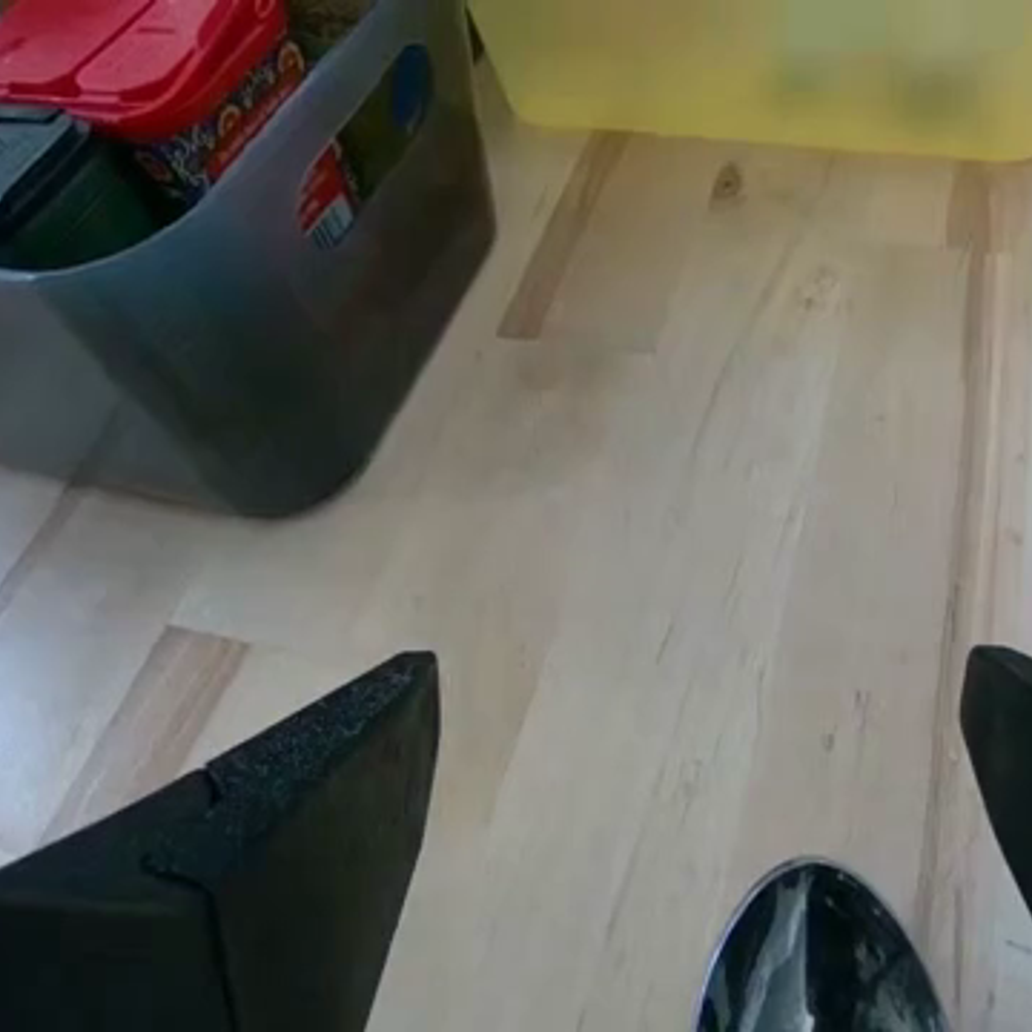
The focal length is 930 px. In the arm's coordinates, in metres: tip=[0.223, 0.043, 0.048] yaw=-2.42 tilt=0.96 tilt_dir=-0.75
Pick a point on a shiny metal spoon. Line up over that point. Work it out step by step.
Shiny metal spoon: pixel (818, 964)
Where the gripper would land: (732, 842)
Gap right in the image ≈ 0.011 m
Gap up in the image ≈ -0.023 m
Image right, in the arm's axes = (cos(yaw), sin(yaw)) = (cos(-2.42), sin(-2.42)) = (-0.751, -0.661)
Image up, in the arm's axes = (-sin(yaw), cos(yaw)) = (0.661, -0.751)
Move = gap right · image right + gap up · image up = 0.011 · (-0.751, -0.661) + (-0.023) · (0.661, -0.751) = (-0.023, 0.010) m
Target = tip + move = (0.223, 0.043) + (-0.023, 0.010) = (0.200, 0.053) m
Distance to move = √((-0.023)² + 0.010²) = 0.025 m
Already lined up (within 0.02 m)? 0.025 ≥ 0.02, so no
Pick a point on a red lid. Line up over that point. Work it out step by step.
Red lid: pixel (136, 61)
Where the gripper would land: (732, 842)
Gap right in the image ≈ -0.099 m
Gap up in the image ≈ 0.125 m
Image right, in the arm's axes = (cos(yaw), sin(yaw)) = (cos(-2.42), sin(-2.42)) = (-0.751, -0.661)
Image up, in the arm's axes = (-sin(yaw), cos(yaw)) = (0.661, -0.751)
Move = gap right · image right + gap up · image up = -0.099 · (-0.751, -0.661) + 0.125 · (0.661, -0.751) = (0.157, -0.028) m
Target = tip + move = (0.223, 0.043) + (0.157, -0.028) = (0.380, 0.015) m
Distance to move = √(0.157² + (-0.028)²) = 0.159 m
Already lined up (within 0.02 m)? 0.159 ≥ 0.02, so no
